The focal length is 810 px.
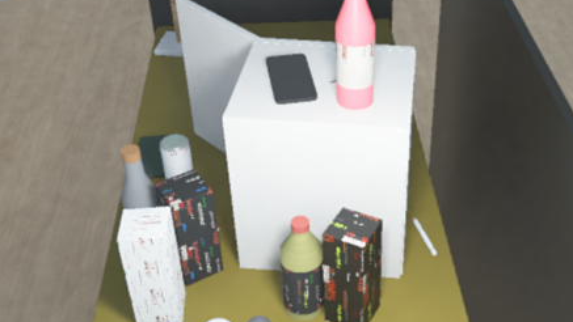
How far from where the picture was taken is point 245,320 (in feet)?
4.542

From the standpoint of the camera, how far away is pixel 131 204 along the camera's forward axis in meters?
1.428

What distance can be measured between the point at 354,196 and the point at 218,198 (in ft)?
1.283

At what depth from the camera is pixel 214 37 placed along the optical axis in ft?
5.160

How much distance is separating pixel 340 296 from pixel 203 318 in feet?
0.794

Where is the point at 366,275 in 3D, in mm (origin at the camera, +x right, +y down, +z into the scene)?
(126, 181, 1271)

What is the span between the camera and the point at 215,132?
174.4 centimetres

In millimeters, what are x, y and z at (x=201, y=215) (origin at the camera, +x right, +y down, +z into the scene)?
(-141, 91, 1382)

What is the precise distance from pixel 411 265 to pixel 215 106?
532mm

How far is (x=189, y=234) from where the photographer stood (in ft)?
4.566

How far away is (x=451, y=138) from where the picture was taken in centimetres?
215.5

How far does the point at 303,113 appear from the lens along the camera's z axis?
50.42 inches

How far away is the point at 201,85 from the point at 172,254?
0.485m

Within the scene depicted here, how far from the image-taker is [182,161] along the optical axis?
1574 mm

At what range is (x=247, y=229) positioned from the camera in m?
1.422

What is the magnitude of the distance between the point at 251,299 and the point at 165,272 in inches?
7.06

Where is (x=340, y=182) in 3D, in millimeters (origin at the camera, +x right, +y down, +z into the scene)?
(88, 36, 1323)
